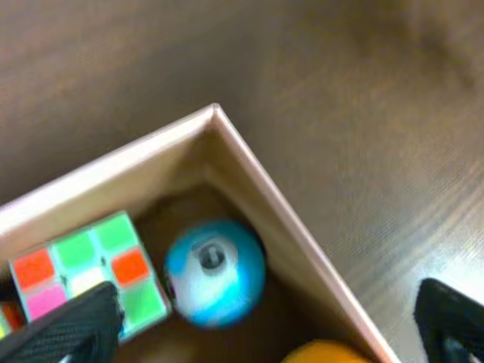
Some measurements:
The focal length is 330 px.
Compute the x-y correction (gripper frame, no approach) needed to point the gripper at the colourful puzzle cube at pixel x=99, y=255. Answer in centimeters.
Aligning the claw with the colourful puzzle cube at pixel x=99, y=255 in the tool frame takes 8.5 cm left and 3.1 cm down.
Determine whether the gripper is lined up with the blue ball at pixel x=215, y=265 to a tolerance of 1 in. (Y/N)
N
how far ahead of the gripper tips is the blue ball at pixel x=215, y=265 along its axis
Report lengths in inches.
Only counting the approach direction, the blue ball at pixel x=215, y=265 is forward of the fingertip plane by 2.4 in.
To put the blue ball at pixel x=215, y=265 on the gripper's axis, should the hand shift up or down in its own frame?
For pointing at the blue ball at pixel x=215, y=265, the required vertical shift in the end effector's frame is down.
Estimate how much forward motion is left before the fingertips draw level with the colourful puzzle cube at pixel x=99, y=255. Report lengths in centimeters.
The approach depth from the fingertips to the colourful puzzle cube at pixel x=99, y=255 is about 5.8 cm.
